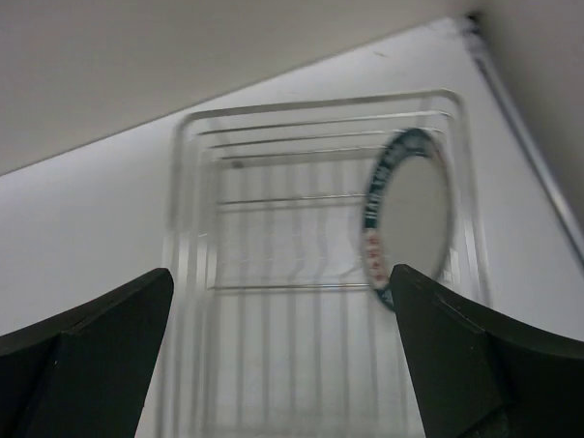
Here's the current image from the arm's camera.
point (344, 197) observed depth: 49.0 centimeters
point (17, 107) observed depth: 47.7 centimeters
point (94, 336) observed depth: 9.2 centimeters
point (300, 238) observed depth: 48.5 centimeters
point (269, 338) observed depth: 45.8 centimeters
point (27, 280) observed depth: 53.3 centimeters
